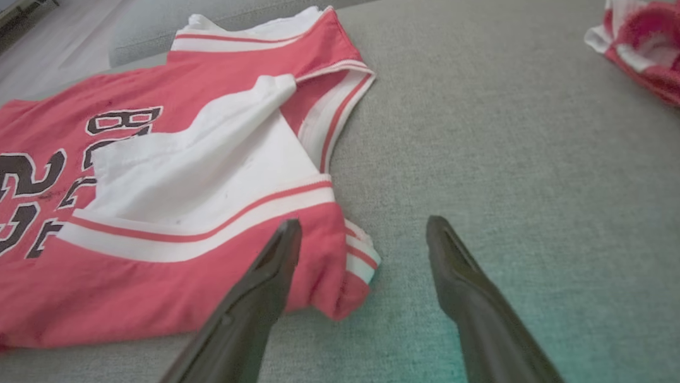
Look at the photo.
the camera and the surface at column 560, row 91 less than 38 cm apart? Answer yes or no.
=> Yes.
Kindly provide the distance between the surface at column 518, row 332 and the surface at column 307, row 379. Use cm. Number only.
=> 8.4
Distance of the surface at column 347, row 349 from camera < 24 cm? Answer yes or no.
=> Yes.
Report the depth value at the surface at column 307, row 379. Use cm. Number only.
=> 11.5
The surface at column 220, row 241 and the surface at column 271, row 134: distance? Use cm. Number only.
=> 6.1
